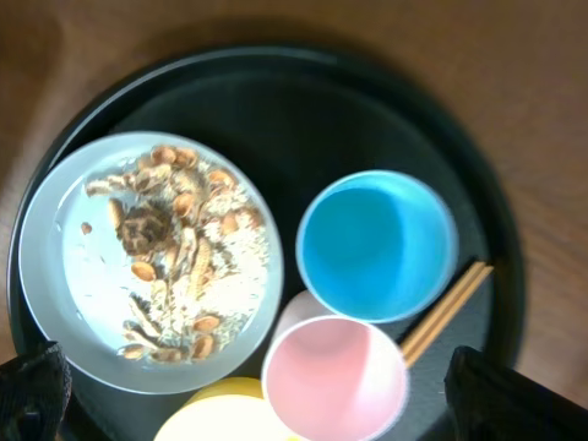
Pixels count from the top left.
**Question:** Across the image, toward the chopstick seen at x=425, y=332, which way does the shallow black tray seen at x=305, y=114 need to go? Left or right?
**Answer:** right

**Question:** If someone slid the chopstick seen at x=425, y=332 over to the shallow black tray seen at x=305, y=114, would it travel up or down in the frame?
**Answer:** up

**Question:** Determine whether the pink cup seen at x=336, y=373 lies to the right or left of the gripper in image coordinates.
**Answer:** right

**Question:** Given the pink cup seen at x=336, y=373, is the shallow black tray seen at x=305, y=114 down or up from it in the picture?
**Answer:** up

